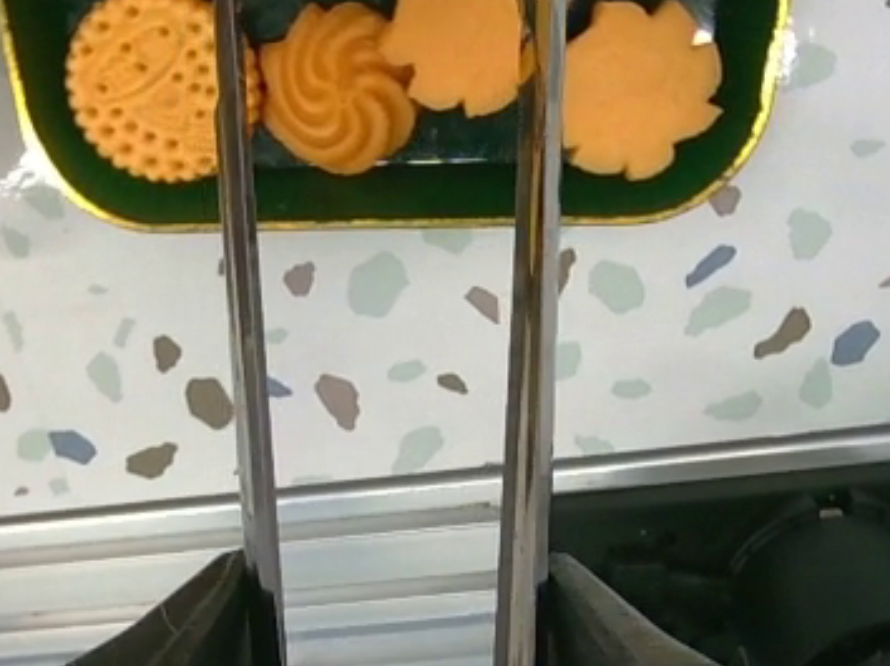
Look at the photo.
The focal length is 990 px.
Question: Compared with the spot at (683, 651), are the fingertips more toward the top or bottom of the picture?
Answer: top

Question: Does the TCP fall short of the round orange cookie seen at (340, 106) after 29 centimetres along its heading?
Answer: no

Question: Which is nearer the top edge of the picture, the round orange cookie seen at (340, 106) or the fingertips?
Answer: the round orange cookie seen at (340, 106)

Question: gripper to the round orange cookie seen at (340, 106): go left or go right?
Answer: left

